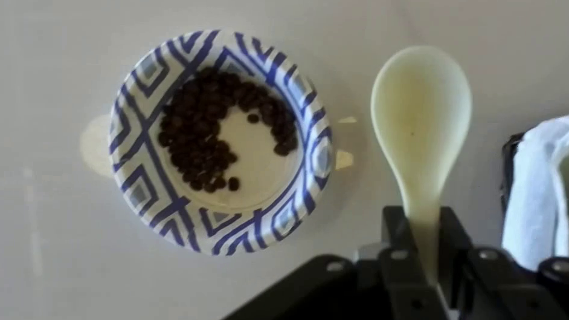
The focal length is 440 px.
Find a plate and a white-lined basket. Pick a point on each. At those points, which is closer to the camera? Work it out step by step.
Plate: pixel (138, 183), depth ≈ 30.2 cm
White-lined basket: pixel (530, 201), depth ≈ 23.3 cm
Comparison: 23.3 < 30.2
Answer: white-lined basket
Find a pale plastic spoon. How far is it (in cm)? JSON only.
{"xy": [420, 123], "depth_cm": 16.0}
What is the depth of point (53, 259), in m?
0.354
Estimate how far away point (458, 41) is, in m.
0.311
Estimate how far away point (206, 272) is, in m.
0.347
